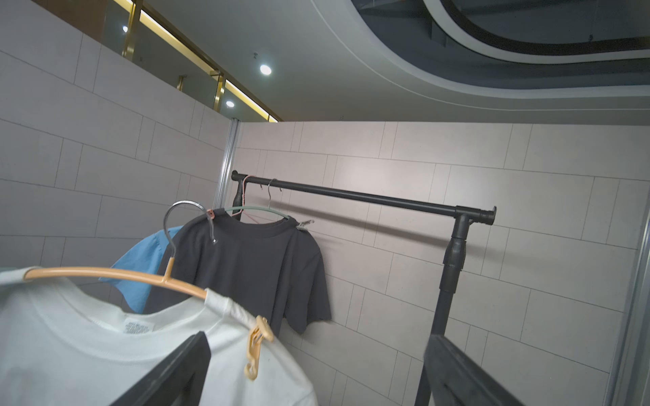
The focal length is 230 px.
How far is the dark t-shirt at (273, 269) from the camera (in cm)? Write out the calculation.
True size ~ 43.9 cm
Edges: (187, 222), (328, 300)
Apparent size = sqrt((328 - 187)**2 + (300 - 222)**2) = 161 px
Depth = focal length * true size / apparent size = 230 * 43.9 / 161 = 62.7 cm
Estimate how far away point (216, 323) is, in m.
0.255
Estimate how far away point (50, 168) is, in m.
0.561
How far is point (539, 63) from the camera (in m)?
1.346
